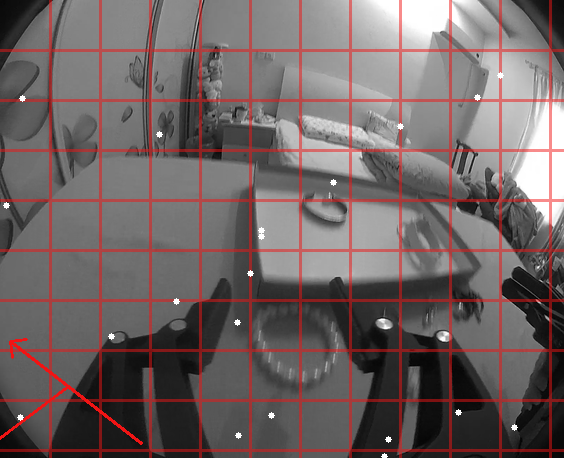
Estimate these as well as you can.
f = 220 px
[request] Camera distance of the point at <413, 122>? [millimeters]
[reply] 1990
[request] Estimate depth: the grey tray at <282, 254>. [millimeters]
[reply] 221
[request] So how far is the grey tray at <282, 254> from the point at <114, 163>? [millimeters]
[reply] 378
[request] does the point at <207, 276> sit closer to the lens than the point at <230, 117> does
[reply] Yes
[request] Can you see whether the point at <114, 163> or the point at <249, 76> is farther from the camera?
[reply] point at <249, 76>
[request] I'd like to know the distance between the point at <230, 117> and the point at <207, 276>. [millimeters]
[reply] 1868
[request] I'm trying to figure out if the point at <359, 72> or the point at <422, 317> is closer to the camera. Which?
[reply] point at <422, 317>
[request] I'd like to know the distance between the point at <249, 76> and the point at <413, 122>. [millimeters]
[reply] 1901
